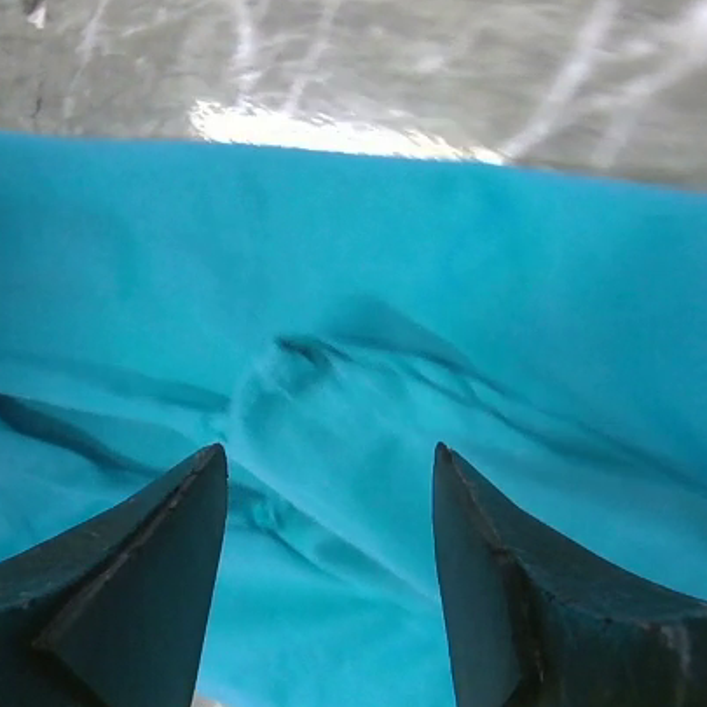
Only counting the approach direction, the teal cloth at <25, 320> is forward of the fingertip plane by 110 millimetres.
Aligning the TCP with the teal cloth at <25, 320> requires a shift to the left.
